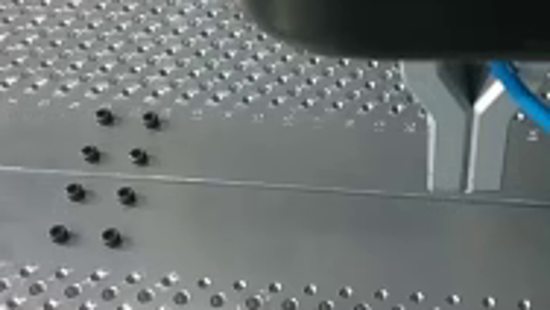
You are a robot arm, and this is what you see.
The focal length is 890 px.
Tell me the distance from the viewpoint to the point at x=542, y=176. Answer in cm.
The depth is 53.6 centimetres.

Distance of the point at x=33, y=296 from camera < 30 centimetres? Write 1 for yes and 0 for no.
0

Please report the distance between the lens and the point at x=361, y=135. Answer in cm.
Roughly 56.9 centimetres.

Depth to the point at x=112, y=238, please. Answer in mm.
Looks like 533 millimetres.

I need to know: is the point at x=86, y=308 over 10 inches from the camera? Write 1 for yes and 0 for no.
1

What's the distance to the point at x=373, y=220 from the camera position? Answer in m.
0.527 metres.

